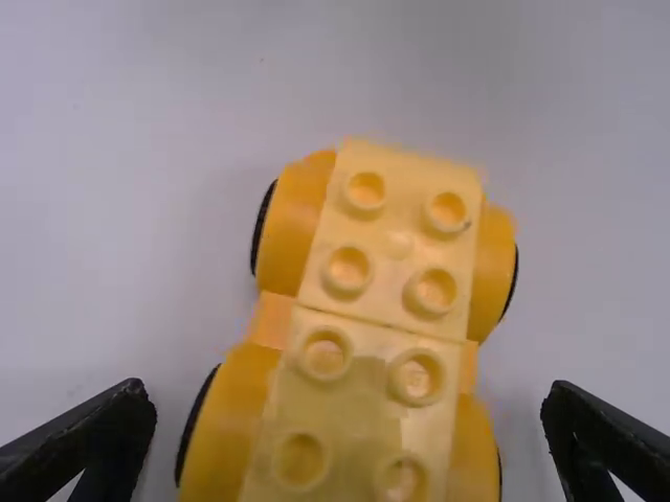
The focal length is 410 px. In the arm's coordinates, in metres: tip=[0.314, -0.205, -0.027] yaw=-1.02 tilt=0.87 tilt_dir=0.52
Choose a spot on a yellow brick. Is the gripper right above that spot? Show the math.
Yellow brick: at (392, 258)
Spot straight below the gripper: (346, 403)
Error right in the image: about 0.007 m
Error up in the image: about 0.024 m
Image right, in the arm's axes = (cos(yaw), sin(yaw)) = (cos(-1.02), sin(-1.02)) = (0.523, -0.852)
Image up, in the arm's axes = (-sin(yaw), cos(yaw)) = (0.852, 0.523)
Move = error right * image right + error up * image up = 0.007 * (0.523, -0.852) + 0.024 * (0.852, 0.523) = (0.024, 0.007) m
Goal = tip + move = (0.314, -0.205) + (0.024, 0.007) = (0.338, -0.198) m
Distance to move = sqrt(0.024^2 + 0.007^2) = 0.025 m
Lined up (within 0.02 m)? 0.025 >= 0.02, so no
